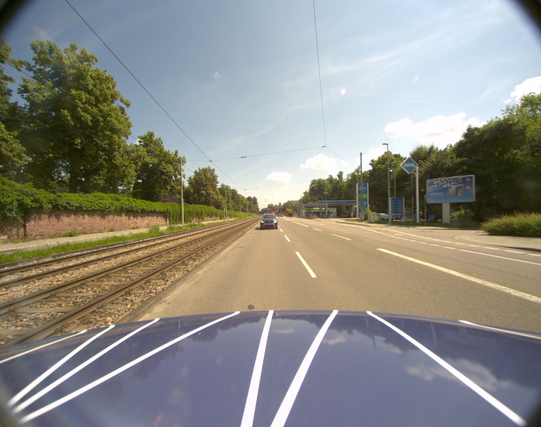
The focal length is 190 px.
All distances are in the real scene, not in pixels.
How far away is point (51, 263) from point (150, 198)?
2397 centimetres

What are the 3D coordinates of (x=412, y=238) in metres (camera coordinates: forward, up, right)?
(12.34, -1.48, 9.13)

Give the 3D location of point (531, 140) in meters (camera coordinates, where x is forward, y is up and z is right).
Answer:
(19.51, 7.76, 26.72)

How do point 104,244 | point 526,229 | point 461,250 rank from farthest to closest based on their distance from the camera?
1. point 526,229
2. point 104,244
3. point 461,250

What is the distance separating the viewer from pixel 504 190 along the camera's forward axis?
62.7ft

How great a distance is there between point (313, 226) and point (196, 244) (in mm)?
15085

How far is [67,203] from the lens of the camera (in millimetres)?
12817

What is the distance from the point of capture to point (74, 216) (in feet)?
44.6

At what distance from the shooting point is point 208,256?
773 centimetres

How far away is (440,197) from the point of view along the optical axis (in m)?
21.7

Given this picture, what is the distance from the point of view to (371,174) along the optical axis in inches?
1850

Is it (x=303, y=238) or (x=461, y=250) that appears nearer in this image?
(x=461, y=250)

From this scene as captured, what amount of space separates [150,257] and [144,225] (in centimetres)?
1626

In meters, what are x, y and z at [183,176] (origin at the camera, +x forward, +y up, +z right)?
(33.03, 6.79, -15.29)

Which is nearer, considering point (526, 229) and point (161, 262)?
point (161, 262)

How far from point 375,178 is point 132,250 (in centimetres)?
5161

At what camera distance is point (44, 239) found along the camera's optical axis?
11.6m

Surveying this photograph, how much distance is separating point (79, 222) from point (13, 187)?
4261 millimetres

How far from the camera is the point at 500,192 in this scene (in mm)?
21770

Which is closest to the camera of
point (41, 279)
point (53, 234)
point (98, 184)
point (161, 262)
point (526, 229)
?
point (41, 279)

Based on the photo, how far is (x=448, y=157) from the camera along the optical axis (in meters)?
22.0

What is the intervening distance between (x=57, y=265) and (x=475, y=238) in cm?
2148

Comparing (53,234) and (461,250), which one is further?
(53,234)
